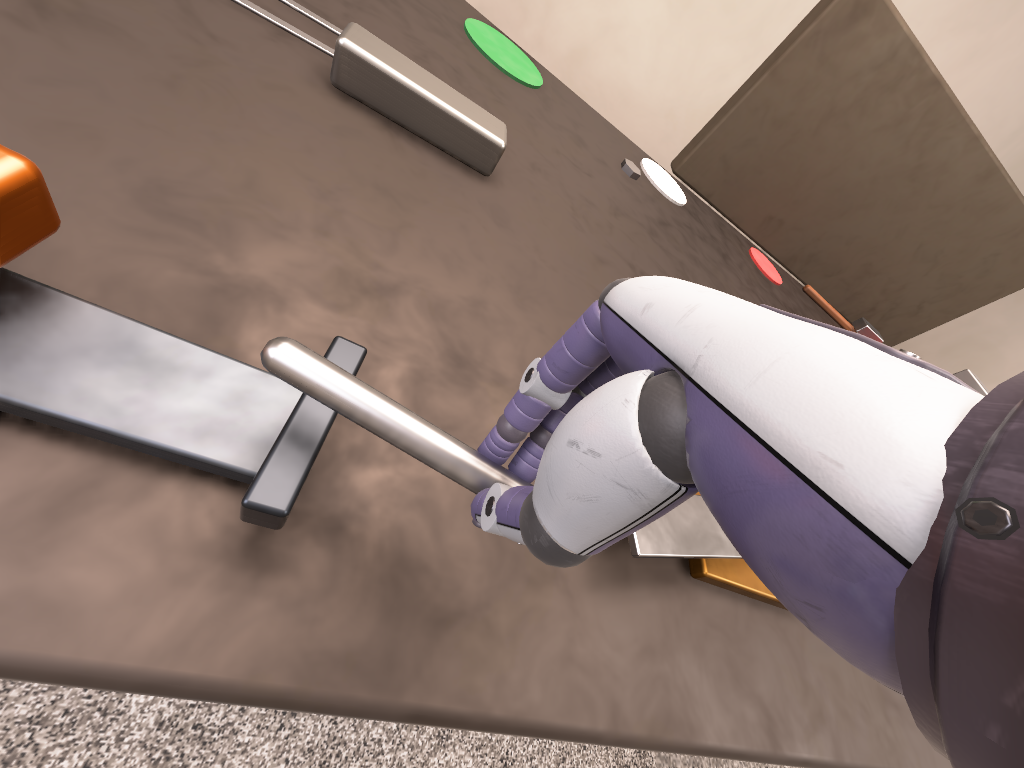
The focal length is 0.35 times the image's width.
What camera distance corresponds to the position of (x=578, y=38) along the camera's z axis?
1.64m

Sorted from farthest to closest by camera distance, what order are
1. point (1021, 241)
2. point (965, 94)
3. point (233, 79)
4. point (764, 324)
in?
point (965, 94)
point (1021, 241)
point (233, 79)
point (764, 324)

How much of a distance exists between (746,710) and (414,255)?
0.48 metres

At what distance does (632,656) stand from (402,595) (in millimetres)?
180

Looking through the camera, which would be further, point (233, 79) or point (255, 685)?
point (233, 79)

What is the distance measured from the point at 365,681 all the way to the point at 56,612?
0.13m

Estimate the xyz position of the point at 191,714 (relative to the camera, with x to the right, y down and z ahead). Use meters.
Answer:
(-0.589, 0.607, 0.714)

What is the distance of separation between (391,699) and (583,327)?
8.31 inches

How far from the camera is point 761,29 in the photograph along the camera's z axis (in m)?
1.55

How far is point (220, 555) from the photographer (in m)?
0.19

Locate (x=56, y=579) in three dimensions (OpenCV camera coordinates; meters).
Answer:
(-0.189, 0.081, 0.161)

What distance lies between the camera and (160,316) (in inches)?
8.99

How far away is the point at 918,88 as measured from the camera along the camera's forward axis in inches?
33.24

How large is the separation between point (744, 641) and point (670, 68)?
2130 mm

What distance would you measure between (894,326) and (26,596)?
1923 mm

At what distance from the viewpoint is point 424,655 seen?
217 millimetres

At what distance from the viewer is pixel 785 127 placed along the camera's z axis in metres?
0.93

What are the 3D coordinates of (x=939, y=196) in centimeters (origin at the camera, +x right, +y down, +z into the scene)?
(110.2, -48.3, 100.2)

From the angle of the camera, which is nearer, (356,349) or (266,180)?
(356,349)

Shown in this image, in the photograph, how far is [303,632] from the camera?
0.19 metres

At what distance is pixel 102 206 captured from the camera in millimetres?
241

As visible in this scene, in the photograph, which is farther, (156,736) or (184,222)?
(156,736)

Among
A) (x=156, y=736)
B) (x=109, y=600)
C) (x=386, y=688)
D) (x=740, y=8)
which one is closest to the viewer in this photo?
(x=109, y=600)
